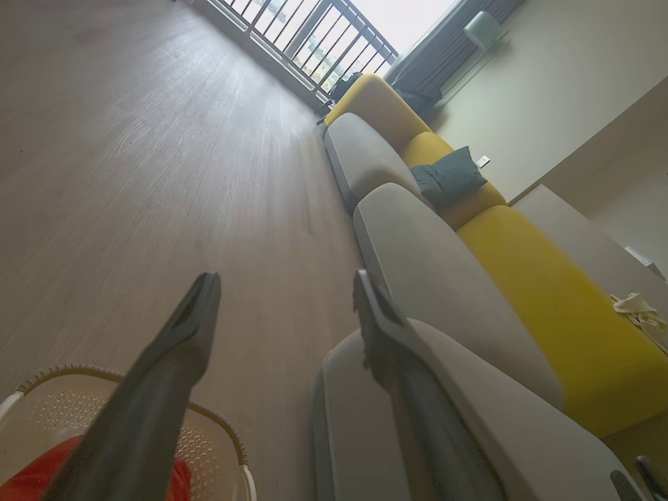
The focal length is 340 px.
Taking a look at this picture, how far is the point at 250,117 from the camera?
6.187ft

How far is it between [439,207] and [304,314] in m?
1.305

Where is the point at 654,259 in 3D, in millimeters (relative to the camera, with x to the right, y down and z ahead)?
(1594, 46, 1807)

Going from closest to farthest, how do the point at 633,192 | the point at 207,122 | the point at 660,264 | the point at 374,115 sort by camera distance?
the point at 207,122 < the point at 660,264 < the point at 633,192 < the point at 374,115

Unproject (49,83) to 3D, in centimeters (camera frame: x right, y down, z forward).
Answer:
(-81.5, -48.0, 86.3)

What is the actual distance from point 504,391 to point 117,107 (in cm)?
132.7

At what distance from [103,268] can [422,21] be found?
3620 mm

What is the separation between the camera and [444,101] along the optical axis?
133.98 inches

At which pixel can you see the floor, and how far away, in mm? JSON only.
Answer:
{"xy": [62, 173], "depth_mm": 712}

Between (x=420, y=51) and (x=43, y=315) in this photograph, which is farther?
(x=420, y=51)

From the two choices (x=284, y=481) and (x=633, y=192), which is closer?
(x=284, y=481)

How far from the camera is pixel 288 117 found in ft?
8.079

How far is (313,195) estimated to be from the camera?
69.44 inches

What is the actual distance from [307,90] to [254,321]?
2.959 metres

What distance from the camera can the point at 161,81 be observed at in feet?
4.554

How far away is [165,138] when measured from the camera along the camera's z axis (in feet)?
3.665

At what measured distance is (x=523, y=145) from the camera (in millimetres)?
2417

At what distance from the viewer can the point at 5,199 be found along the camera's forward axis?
579 mm

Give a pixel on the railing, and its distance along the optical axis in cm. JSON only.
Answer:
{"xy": [316, 42], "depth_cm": 318.3}
